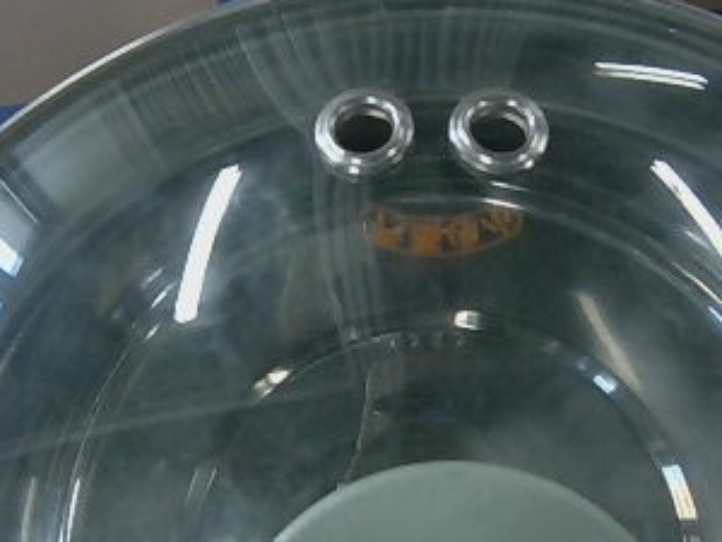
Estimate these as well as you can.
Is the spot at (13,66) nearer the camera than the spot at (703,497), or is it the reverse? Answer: spot at (703,497)
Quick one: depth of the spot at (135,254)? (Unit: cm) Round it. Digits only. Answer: 21
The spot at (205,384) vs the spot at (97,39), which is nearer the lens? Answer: spot at (205,384)
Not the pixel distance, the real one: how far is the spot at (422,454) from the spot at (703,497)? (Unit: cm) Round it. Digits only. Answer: 5
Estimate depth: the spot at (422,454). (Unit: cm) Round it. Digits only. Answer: 22
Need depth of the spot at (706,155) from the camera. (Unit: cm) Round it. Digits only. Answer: 20
